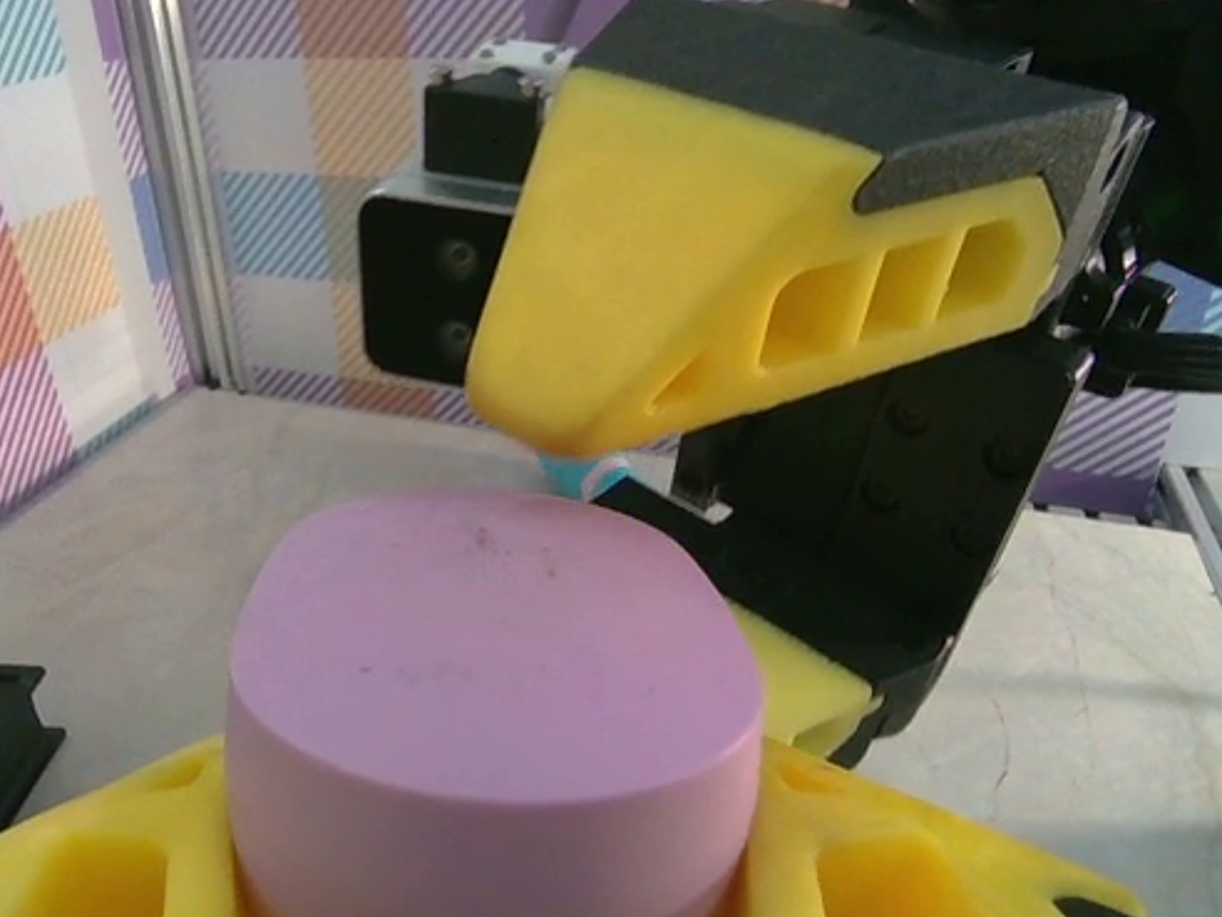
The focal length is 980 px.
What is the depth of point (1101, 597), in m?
0.525
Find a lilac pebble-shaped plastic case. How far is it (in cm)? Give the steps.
Position in the image: (488, 729)
Edges: (224, 759), (761, 759)
Size in the image = 761 - 224 = 537 px
Physical size ≈ 3.6 cm
Depth = focal length × physical size / size in the image = 980 × 3.6 / 537 = 6.6 cm
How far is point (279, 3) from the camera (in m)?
0.719
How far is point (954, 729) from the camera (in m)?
0.447
